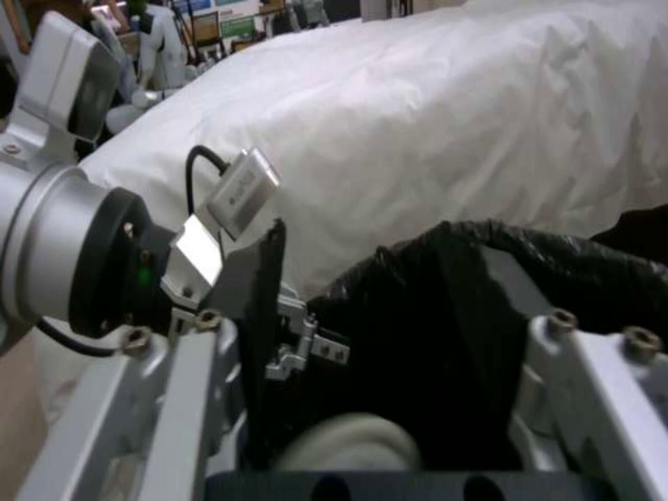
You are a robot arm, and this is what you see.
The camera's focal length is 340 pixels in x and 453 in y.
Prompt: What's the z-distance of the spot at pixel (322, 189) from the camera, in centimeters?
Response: 43.5

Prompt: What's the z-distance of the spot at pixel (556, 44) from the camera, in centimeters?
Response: 46.7

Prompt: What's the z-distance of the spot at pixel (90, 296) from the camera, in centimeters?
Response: 20.9

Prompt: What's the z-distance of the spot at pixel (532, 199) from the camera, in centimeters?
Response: 49.2

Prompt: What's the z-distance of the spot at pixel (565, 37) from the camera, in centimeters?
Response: 46.9

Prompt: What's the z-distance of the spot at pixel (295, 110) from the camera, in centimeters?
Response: 44.4

